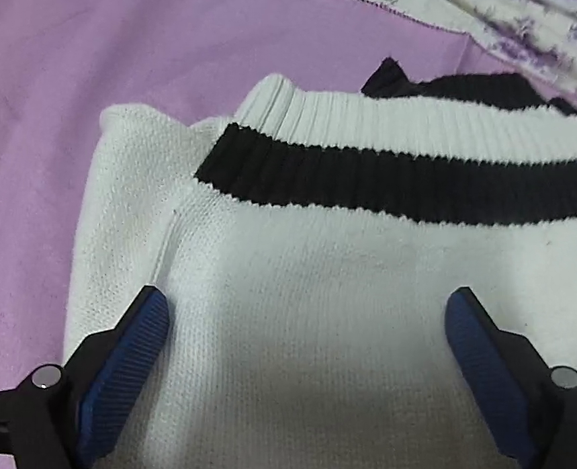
Prompt: Which of these is closer to the viewer: pixel 21,100 or pixel 215,39?
Response: pixel 21,100

Prompt: Which of these is closer to the viewer: pixel 479,75 or pixel 402,12?
Response: pixel 479,75

Prompt: Which of these is closer to the viewer: pixel 537,5 or pixel 78,400?
Response: pixel 78,400

Prompt: Looking at this photo, what's the depth of pixel 76,167 in cm?
Response: 15.0

Prompt: Measure the straight-line distance from pixel 78,400 to pixel 479,75. Give it in cm.
Response: 21.0

Prompt: Straight-line distance, pixel 21,100 to pixel 402,12 in cm?
Response: 23.5

